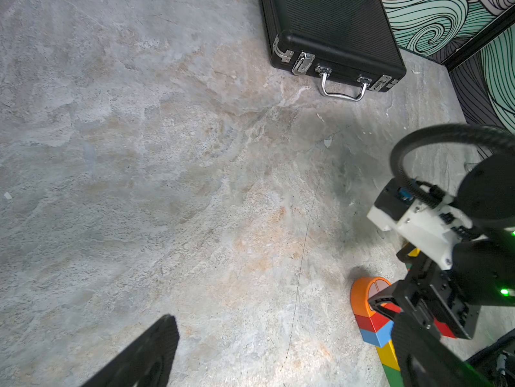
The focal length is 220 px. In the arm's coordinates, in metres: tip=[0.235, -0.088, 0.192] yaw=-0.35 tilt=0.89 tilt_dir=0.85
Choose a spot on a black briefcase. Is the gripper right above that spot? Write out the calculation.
Black briefcase: at (330, 39)
Spot straight below the gripper: (222, 295)
Offset right in the image ≈ 0.142 m
Offset up in the image ≈ 0.387 m
Image right, in the arm's axes = (cos(yaw), sin(yaw)) = (cos(-0.35), sin(-0.35)) = (0.939, -0.343)
Image up, in the arm's axes = (-sin(yaw), cos(yaw)) = (0.343, 0.939)
Move = offset right · image right + offset up · image up = 0.142 · (0.939, -0.343) + 0.387 · (0.343, 0.939) = (0.266, 0.315) m
Goal = tip + move = (0.235, -0.088) + (0.266, 0.315) = (0.501, 0.227) m
Distance to move = √(0.266² + 0.315²) = 0.412 m
Lined up (within 0.02 m)? 0.412 ≥ 0.02, so no
